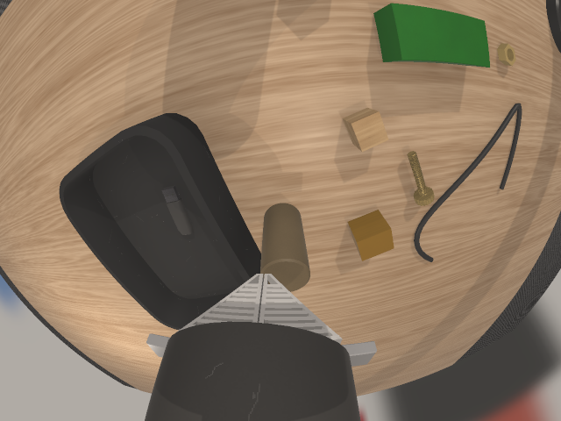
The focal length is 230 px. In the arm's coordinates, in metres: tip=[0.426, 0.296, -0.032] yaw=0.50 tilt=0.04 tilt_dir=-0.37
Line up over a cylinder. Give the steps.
Cylinder: pixel (285, 246)
Where the gripper would land: (264, 270)
Error right in the picture ≈ 0.013 m
Error up in the picture ≈ 0.009 m
Picture right, in the arm's axes = (cos(yaw), sin(yaw)) = (cos(0.50), sin(0.50)) = (0.878, 0.479)
Picture up, in the arm's axes = (-sin(yaw), cos(yaw)) = (-0.479, 0.878)
Move = error right × picture right + error up × picture up = 0.013 × (0.878, 0.479) + 0.009 × (-0.479, 0.878) = (0.007, 0.014) m
New position = tip + move = (0.426, 0.296) + (0.007, 0.014) = (0.433, 0.310) m
Distance to move = √(0.007² + 0.014²) = 0.016 m
Lined up before the move (within 0.02 m)? 0.016 < 0.02, so yes
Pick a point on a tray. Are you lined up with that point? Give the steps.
Tray: pixel (145, 224)
Where the gripper would land: (264, 270)
Error right in the picture ≈ -0.119 m
Error up in the picture ≈ -0.011 m (measured in the arm's xy plane; from this camera angle, the point appears above the landing spot)
Picture right, in the arm's axes = (cos(yaw), sin(yaw)) = (cos(0.50), sin(0.50)) = (0.878, 0.479)
Picture up, in the arm's axes = (-sin(yaw), cos(yaw)) = (-0.479, 0.878)
Move = error right × picture right + error up × picture up = -0.119 × (0.878, 0.479) + (-0.011) × (-0.479, 0.878) = (-0.099, -0.067) m
New position = tip + move = (0.426, 0.296) + (-0.099, -0.067) = (0.327, 0.229) m
Distance to move = √((-0.099)² + (-0.067)²) = 0.120 m
Lined up (within 0.02 m)? 0.120 ≥ 0.02, so no
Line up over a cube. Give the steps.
Cube: pixel (365, 129)
Where the gripper would land: (264, 270)
Error right in the picture ≈ 0.066 m
Error up in the picture ≈ 0.075 m
Picture right, in the arm's axes = (cos(yaw), sin(yaw)) = (cos(0.50), sin(0.50)) = (0.878, 0.479)
Picture up, in the arm's axes = (-sin(yaw), cos(yaw)) = (-0.479, 0.878)
Move = error right × picture right + error up × picture up = 0.066 × (0.878, 0.479) + 0.075 × (-0.479, 0.878) = (0.022, 0.097) m
New position = tip + move = (0.426, 0.296) + (0.022, 0.097) = (0.448, 0.393) m
Distance to move = √(0.022² + 0.097²) = 0.099 m
Lined up before the move (within 0.02 m)? 0.099 ≥ 0.02, so no
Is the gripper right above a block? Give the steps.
Block: pixel (371, 234)
Where the gripper would land: (264, 270)
Error right in the picture ≈ 0.083 m
Error up in the picture ≈ -0.006 m (measured in the arm's xy plane; from this camera angle, the point appears above the landing spot)
Picture right, in the arm's axes = (cos(yaw), sin(yaw)) = (cos(0.50), sin(0.50)) = (0.878, 0.479)
Picture up, in the arm's axes = (-sin(yaw), cos(yaw)) = (-0.479, 0.878)
Move = error right × picture right + error up × picture up = 0.083 × (0.878, 0.479) + (-0.006) × (-0.479, 0.878) = (0.076, 0.034) m
New position = tip + move = (0.426, 0.296) + (0.076, 0.034) = (0.502, 0.330) m
Distance to move = √(0.076² + 0.034²) = 0.083 m
Lined up (within 0.02 m)? 0.083 ≥ 0.02, so no
